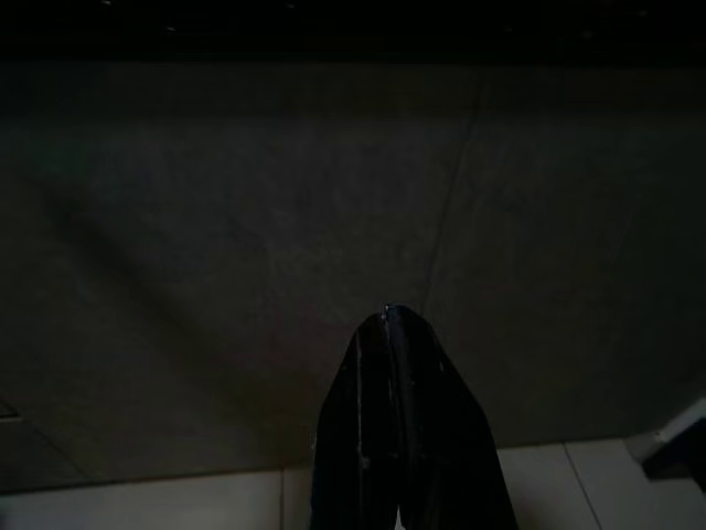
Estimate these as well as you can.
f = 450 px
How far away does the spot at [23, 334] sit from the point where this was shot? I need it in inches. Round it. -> 17
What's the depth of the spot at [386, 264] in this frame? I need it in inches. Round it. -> 17
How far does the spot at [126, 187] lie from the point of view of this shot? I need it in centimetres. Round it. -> 33
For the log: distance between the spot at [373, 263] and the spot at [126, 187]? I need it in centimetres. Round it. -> 21
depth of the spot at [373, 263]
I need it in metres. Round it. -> 0.42
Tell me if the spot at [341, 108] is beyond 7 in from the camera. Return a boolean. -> true
